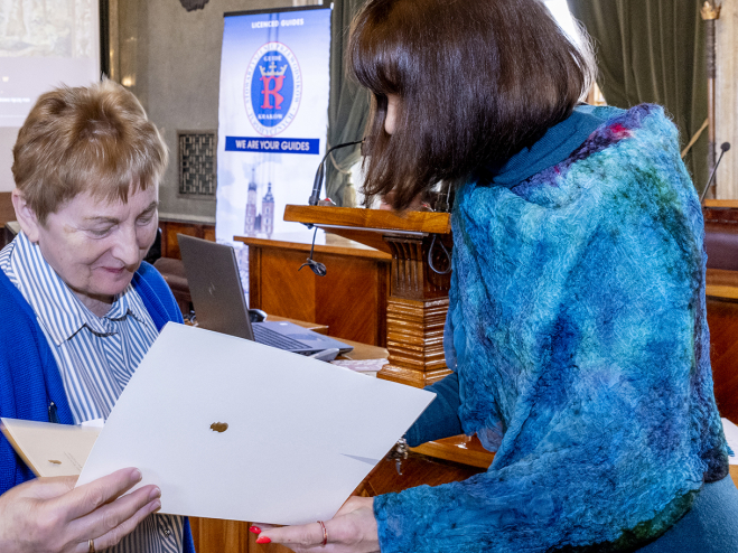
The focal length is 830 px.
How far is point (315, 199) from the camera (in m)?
2.162
